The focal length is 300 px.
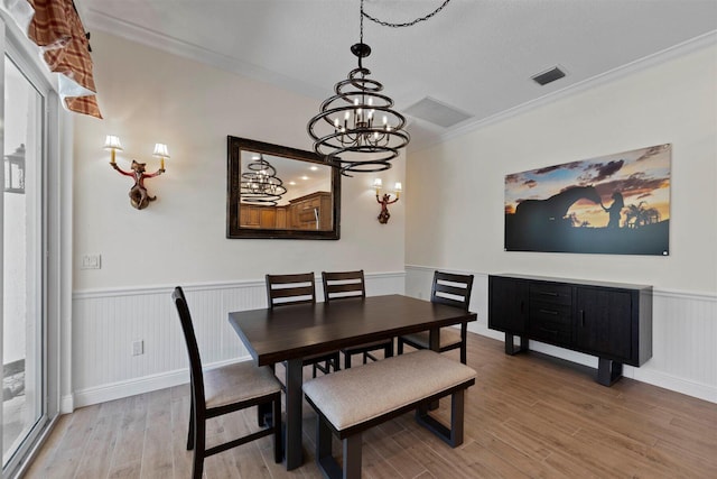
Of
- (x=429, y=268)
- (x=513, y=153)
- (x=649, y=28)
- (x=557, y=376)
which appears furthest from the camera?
(x=429, y=268)

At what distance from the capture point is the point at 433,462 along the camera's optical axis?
5.79 feet

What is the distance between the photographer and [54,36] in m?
1.39

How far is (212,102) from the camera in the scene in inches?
115

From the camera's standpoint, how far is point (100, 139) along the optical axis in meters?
2.41

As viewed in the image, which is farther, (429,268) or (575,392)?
(429,268)

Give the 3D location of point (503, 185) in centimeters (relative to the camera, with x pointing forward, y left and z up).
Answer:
(393, -189, 70)

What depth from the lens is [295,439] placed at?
5.63 feet

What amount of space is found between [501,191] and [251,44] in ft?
10.8

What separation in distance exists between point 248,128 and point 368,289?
7.73 ft

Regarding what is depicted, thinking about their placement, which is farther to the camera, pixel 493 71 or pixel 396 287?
pixel 396 287

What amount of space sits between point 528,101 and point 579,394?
3.11 m

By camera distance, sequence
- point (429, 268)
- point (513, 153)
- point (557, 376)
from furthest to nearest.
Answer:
1. point (429, 268)
2. point (513, 153)
3. point (557, 376)

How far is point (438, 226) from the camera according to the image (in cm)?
483

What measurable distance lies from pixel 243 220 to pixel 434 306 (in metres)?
2.01

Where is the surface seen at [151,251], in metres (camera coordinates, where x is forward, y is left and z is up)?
(2.62, 1.79, -0.11)

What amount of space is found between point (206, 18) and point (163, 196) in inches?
58.3

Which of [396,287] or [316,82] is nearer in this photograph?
[316,82]

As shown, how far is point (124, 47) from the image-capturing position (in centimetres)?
251

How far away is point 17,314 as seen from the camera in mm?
1847

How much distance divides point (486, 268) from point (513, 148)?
159cm

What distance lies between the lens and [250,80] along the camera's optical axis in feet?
10.2

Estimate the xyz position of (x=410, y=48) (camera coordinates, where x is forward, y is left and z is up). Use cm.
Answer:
(266, -46, 168)
